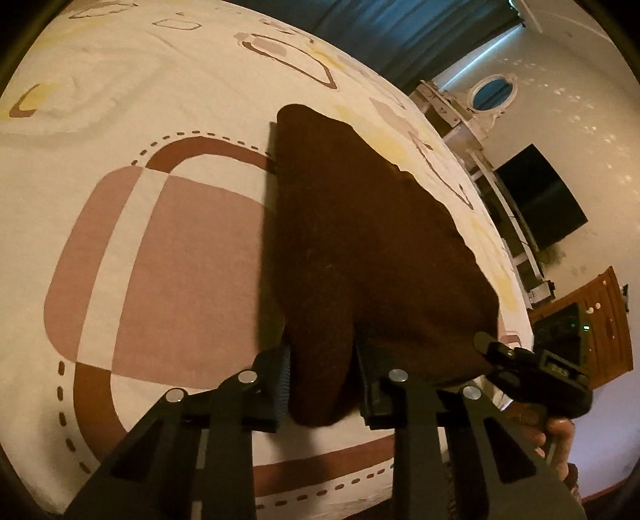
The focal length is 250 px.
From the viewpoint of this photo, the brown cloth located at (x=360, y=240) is 15 cm away.
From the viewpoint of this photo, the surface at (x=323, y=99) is 34 cm away.
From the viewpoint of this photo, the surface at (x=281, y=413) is 7 cm away.
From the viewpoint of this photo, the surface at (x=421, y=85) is 212 cm away.
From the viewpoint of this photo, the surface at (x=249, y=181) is 16 cm away.
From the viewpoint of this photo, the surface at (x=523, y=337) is 46 cm away.
